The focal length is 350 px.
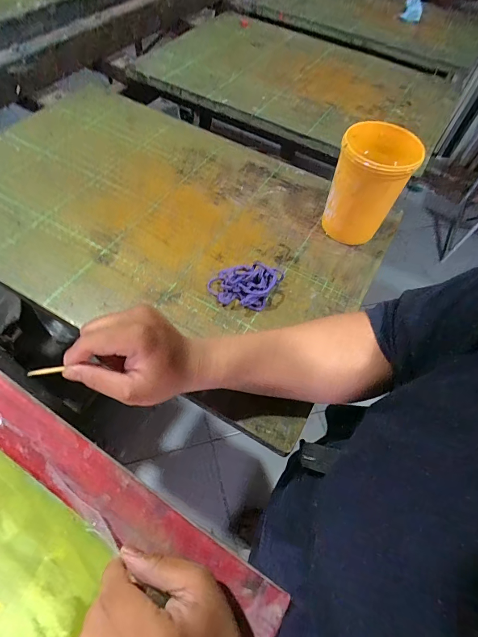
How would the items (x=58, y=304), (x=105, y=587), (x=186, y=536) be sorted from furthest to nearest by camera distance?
(x=58, y=304) → (x=186, y=536) → (x=105, y=587)

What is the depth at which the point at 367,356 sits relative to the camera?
0.31 metres

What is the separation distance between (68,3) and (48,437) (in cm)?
99.8

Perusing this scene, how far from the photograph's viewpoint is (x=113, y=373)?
0.27 metres

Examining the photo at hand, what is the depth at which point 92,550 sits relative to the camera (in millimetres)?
244

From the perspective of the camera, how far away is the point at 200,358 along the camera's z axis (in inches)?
11.65

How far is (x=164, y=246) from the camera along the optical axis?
45.2 centimetres

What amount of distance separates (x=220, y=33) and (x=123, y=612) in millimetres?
1204

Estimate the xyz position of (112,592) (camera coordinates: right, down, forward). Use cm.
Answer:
(-7.2, 15.7, 20.0)

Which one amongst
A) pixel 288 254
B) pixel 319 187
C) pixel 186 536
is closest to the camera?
pixel 186 536

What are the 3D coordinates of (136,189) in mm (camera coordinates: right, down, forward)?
(-147, -185, 500)

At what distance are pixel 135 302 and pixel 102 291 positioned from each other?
0.135 feet

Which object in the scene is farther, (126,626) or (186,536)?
(186,536)

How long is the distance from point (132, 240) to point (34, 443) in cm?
26.5

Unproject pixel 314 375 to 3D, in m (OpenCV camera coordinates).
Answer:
(0.068, 0.051, 0.314)

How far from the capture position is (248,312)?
1.319 feet

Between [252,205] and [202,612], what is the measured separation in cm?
45.8

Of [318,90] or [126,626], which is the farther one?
[318,90]

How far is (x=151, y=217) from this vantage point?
1.557 ft

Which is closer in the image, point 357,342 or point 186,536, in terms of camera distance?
point 186,536

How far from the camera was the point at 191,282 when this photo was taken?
1.376ft

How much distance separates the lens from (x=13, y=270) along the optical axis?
16.11 inches

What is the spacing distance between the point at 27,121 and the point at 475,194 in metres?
2.56
